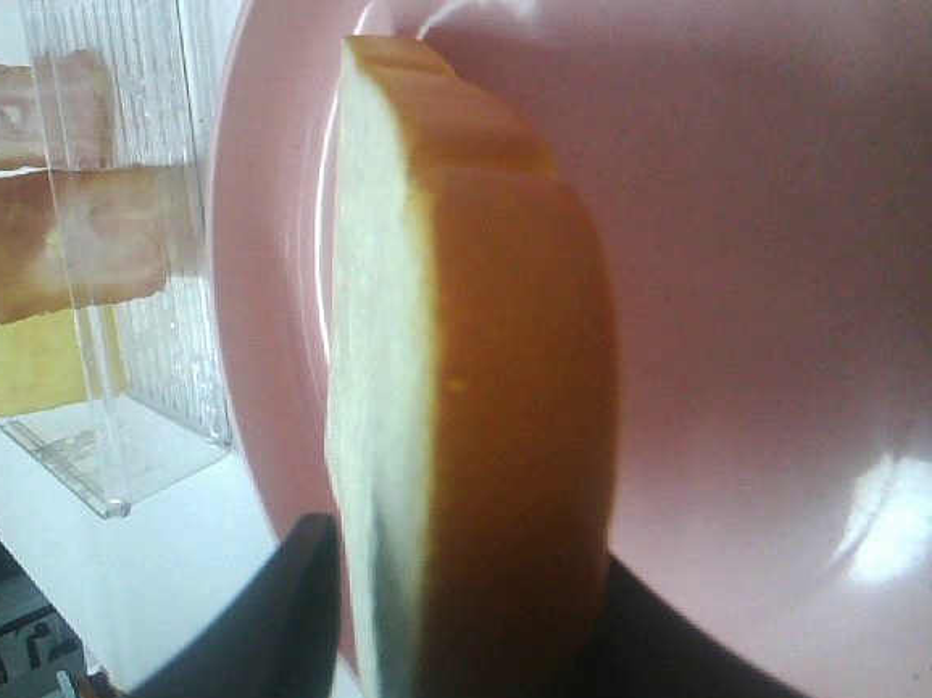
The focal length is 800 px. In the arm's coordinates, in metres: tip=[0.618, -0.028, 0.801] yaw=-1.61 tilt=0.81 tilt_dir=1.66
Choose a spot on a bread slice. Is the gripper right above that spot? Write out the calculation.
Bread slice: pixel (463, 402)
Where the gripper would land: (630, 425)
Gap right in the picture ≈ 0.023 m (measured parallel to the ground, though from here the point appears left of the landing spot)
Gap up in the picture ≈ 0.045 m
Picture right, in the arm's axes = (cos(yaw), sin(yaw)) = (cos(-1.61), sin(-1.61)) = (-0.039, -0.999)
Picture up, in the arm's axes = (-sin(yaw), cos(yaw)) = (0.999, -0.039)
Move = gap right · picture right + gap up · picture up = 0.023 · (-0.039, -0.999) + 0.045 · (0.999, -0.039) = (0.044, -0.025) m
New position = tip + move = (0.618, -0.028) + (0.044, -0.025) = (0.662, -0.053) m
Distance to move = √(0.044² + (-0.025)²) = 0.051 m
Lined up (within 0.02 m)? 0.051 ≥ 0.02, so no
